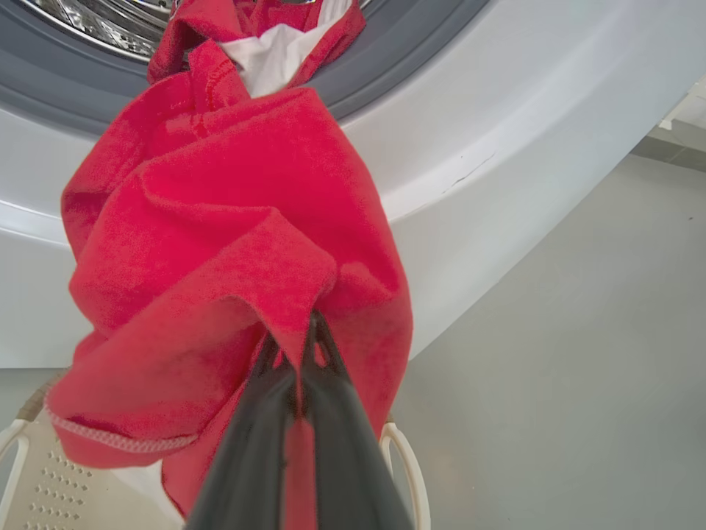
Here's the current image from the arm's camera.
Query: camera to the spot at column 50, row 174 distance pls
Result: About 0.200 meters.
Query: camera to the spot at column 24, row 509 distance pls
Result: About 0.217 meters.
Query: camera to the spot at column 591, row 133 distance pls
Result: About 0.244 meters.
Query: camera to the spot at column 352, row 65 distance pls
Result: About 0.193 meters.
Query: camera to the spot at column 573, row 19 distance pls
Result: About 0.201 meters.
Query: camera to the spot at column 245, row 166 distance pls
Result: About 0.116 meters.
